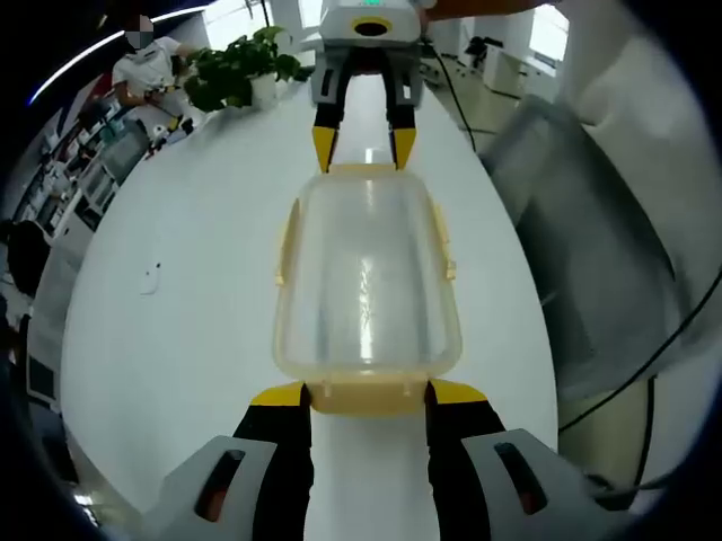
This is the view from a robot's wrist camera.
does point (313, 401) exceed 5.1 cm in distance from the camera yes
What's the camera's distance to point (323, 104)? 17.0 cm
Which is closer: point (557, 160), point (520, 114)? point (557, 160)
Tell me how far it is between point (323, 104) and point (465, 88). 360.3 cm
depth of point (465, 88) 241.5 cm
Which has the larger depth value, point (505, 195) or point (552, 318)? point (505, 195)
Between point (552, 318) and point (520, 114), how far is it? 33.6 cm
